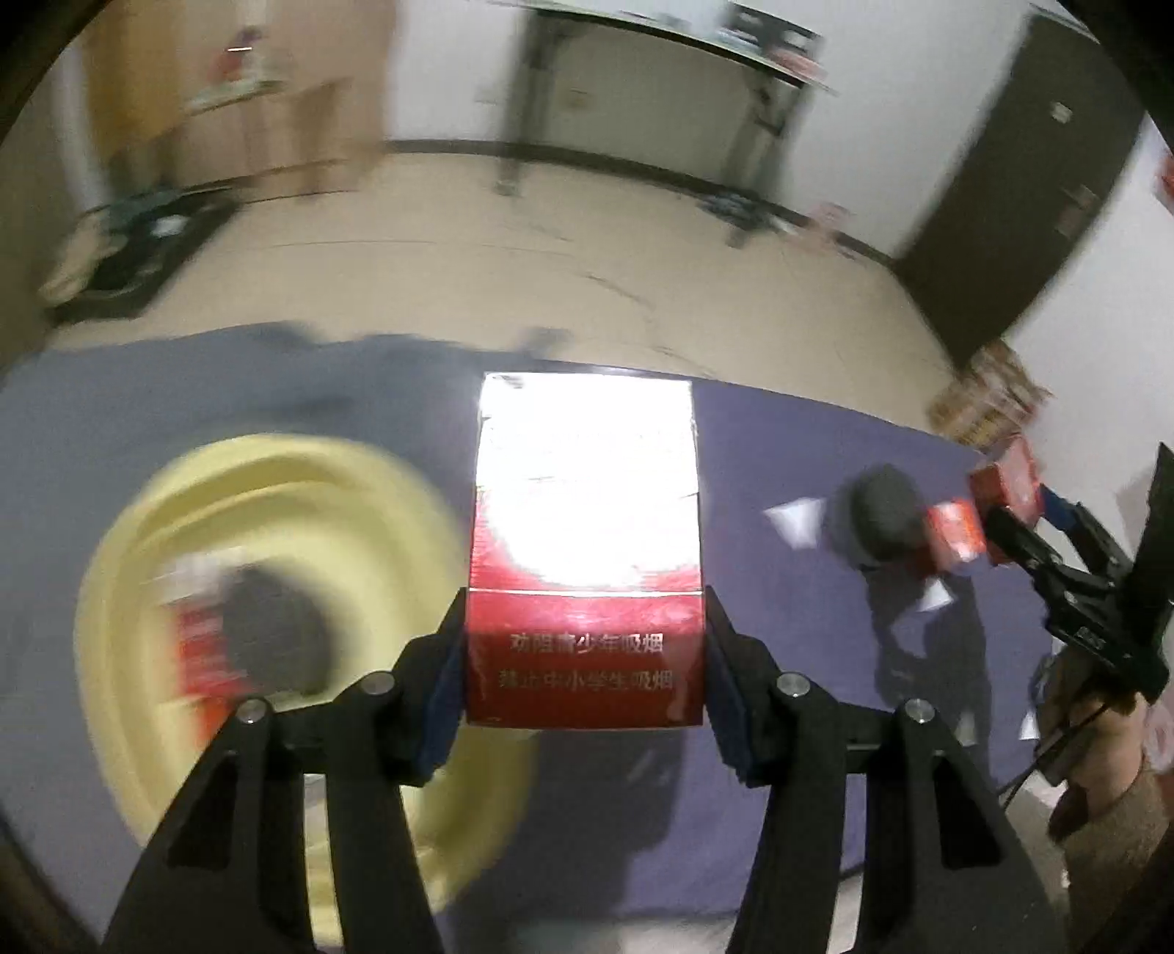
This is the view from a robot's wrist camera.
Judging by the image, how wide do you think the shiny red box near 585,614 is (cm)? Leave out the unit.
5.3
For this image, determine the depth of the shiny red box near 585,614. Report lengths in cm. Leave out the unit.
9.7
